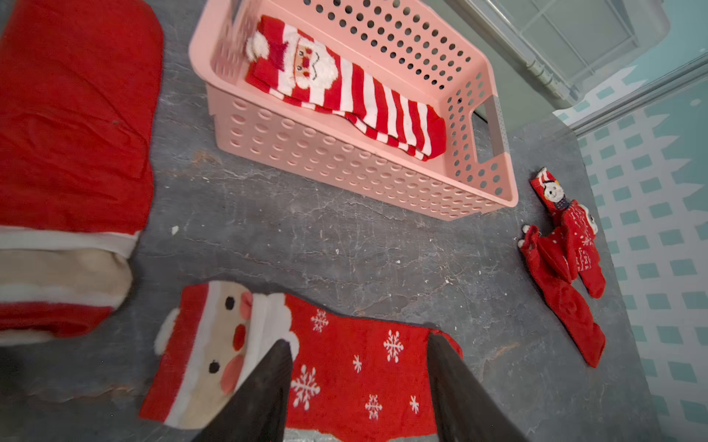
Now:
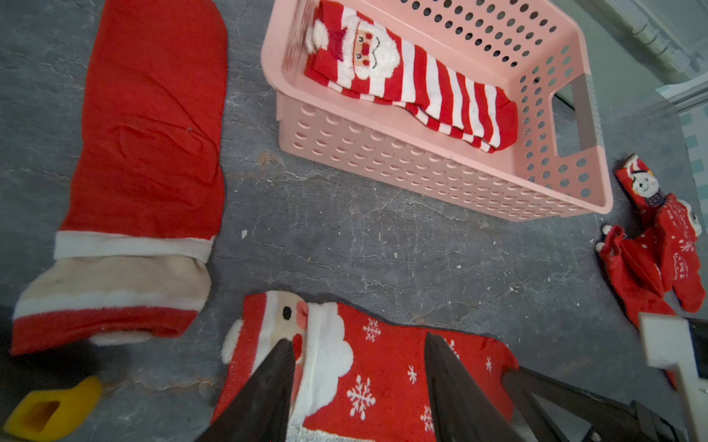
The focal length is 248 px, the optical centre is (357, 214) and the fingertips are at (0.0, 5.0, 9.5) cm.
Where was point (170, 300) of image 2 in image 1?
[79, 296]
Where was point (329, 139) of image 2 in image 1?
[265, 136]
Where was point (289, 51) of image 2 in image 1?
[223, 52]
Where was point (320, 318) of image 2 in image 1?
[265, 308]
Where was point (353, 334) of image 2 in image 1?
[300, 324]
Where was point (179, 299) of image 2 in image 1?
[91, 295]
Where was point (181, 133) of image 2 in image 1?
[105, 126]
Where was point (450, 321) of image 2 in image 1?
[390, 313]
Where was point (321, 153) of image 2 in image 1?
[259, 151]
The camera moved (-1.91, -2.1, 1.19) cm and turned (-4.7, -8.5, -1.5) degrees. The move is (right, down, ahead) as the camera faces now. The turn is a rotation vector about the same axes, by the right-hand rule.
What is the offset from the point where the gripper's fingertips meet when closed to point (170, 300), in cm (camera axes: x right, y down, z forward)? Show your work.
Same point in image 1: (79, 296)
Lens distortion: small
Corrected for the turn = (79, 296) rotated by (4.7, 8.5, 1.5) degrees = (154, 259)
Disparity in y = 259 - 300 = -41 px
Pixels from centre = 259 - 214 = 45 px
Depth = (focal length * move down - pixels from centre * move ahead) / disparity = (248 * (-2.1) - 45 * 1.19) / (-41) = (-520.8 - 53.55) / (-41) = -574.35 / (-41) = 14.0 cm
Right of the camera ~ -10.6 cm
Down from the camera ~ 4.6 cm
Offset = (right, down, depth) - fingertips = (-10.6, 4.6, 14.0) - (0.0, 5.0, 9.5) = (-10.6, -0.4, 4.5) cm
Between the fingers? no
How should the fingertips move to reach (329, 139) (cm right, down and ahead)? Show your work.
Same point in image 1: (265, 136)
Lens distortion: small
Corrected for the turn = (265, 136) rotated by (4.7, 8.5, 1.5) degrees = (305, 115)
Disparity in x = 305 - 329 = -24 px
Pixels from centre = 305 - 357 = -52 px
Depth = (focal length * move right - pixels from centre * move ahead) / disparity = (248 * (-1.91) - (-52) * 1.19) / (-24) = (-473.68 - (-61.88)) / (-24) = -411.8 / (-24) = 17.2 cm
Right of the camera ~ -1.9 cm
Down from the camera ~ -4.9 cm
Offset = (right, down, depth) - fingertips = (-1.9, -4.9, 17.2) - (0.0, 5.0, 9.5) = (-1.9, -9.9, 7.7) cm
Between the fingers? no
